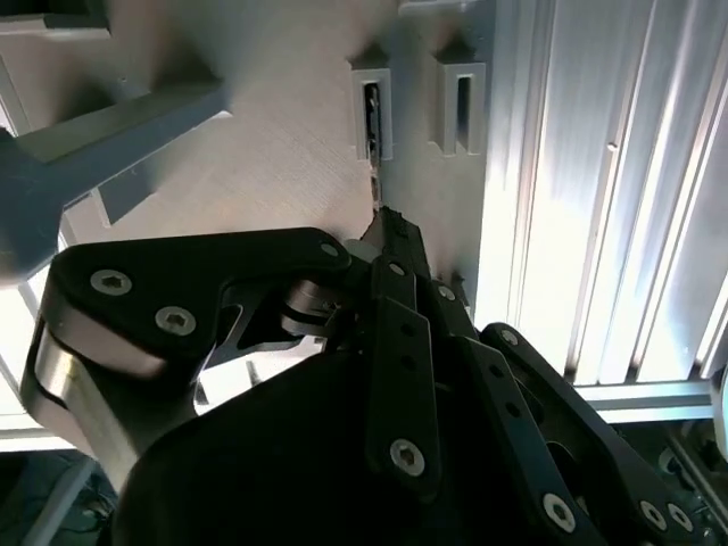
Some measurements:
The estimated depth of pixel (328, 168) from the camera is two hundred eleven millimetres.
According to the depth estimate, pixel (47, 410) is eighty-seven millimetres from the camera.
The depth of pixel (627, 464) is ninety millimetres.
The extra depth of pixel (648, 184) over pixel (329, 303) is one hundred five millimetres.
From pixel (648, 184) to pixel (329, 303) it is one hundred ninety millimetres.
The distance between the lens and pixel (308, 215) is two hundred twenty-two millimetres.
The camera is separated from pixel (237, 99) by one hundred ninety-six millimetres.
